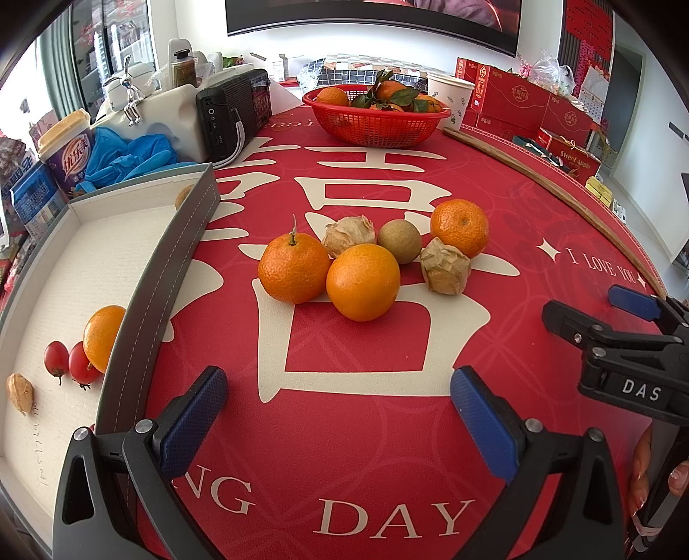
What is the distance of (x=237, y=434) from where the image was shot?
98 millimetres

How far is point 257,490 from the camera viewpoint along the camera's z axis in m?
0.083

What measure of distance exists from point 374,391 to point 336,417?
20 millimetres

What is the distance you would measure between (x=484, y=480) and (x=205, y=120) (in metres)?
0.341

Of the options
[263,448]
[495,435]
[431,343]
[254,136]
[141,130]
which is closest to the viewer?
[495,435]

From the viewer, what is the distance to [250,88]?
8.96 inches

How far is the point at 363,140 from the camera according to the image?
9.31 inches

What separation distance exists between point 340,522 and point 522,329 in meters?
0.136

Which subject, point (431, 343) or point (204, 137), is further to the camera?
point (204, 137)

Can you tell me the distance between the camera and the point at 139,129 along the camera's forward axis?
0.602 feet

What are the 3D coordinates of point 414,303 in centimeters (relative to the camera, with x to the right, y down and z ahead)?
(4.0, 0.5, 13.6)

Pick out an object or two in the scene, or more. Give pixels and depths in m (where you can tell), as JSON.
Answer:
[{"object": "grey-rimmed white tray", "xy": [172, 268], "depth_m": 0.132}, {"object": "brown round fruit", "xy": [400, 241], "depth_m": 0.134}, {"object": "husked fruit", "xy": [19, 392]}, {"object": "black radio", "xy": [235, 114], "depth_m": 0.195}]

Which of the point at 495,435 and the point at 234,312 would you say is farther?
the point at 234,312

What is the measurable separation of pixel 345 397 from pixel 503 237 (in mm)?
164

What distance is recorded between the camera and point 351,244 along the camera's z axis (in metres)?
0.131

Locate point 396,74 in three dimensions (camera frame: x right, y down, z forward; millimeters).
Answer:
(310, -1168, 1022)

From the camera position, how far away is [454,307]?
0.135 meters

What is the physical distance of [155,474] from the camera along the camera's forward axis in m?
0.043
